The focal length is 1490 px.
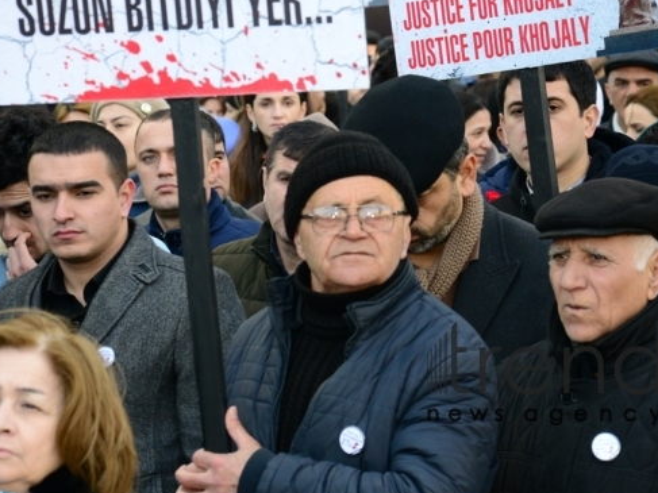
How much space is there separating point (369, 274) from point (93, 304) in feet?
3.85

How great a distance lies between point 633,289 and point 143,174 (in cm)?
316

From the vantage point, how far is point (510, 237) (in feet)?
15.2

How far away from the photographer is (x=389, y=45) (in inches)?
353

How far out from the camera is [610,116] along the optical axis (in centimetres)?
963

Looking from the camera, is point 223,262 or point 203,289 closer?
point 203,289

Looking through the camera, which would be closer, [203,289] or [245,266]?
[203,289]

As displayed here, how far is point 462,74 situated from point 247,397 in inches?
58.6

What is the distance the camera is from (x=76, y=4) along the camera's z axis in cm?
390

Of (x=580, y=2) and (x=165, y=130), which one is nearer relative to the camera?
(x=580, y=2)

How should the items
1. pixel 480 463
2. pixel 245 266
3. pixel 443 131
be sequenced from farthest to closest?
pixel 245 266, pixel 443 131, pixel 480 463

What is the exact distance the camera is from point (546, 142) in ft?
14.9

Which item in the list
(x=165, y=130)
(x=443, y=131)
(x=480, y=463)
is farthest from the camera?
(x=165, y=130)

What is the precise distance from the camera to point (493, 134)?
8709 mm

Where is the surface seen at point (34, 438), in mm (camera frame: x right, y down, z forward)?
(-689, 449, 3511)

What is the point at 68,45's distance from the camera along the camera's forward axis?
3.92m

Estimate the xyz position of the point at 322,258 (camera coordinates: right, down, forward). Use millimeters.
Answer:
(-17, 31, 3760)

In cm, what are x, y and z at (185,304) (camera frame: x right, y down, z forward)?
(-43, 18, 451)

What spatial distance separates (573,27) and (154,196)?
2479 mm

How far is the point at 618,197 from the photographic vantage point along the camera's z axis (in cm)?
386

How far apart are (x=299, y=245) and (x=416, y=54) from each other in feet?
4.09

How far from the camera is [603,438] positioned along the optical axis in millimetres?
3708

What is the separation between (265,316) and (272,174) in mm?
1712
